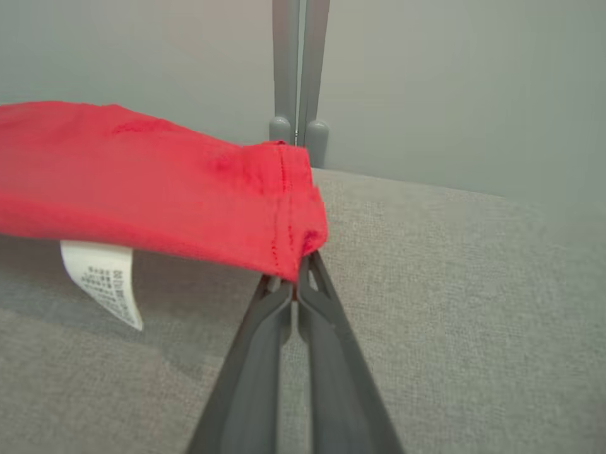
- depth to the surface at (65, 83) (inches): 21.0
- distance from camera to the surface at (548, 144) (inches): 20.0
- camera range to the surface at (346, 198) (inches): 10.7
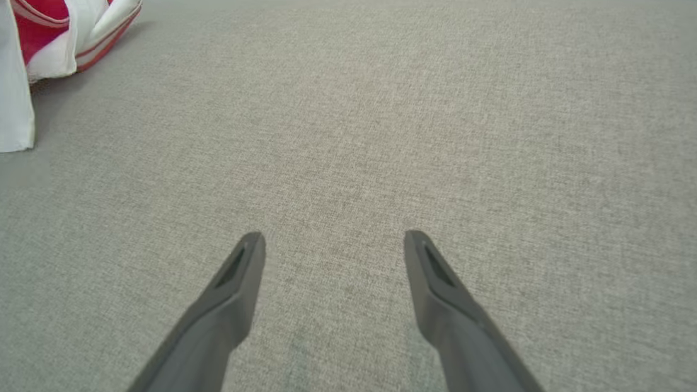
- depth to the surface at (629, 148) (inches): 7.1
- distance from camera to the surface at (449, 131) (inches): 8.0
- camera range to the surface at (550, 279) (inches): 5.7
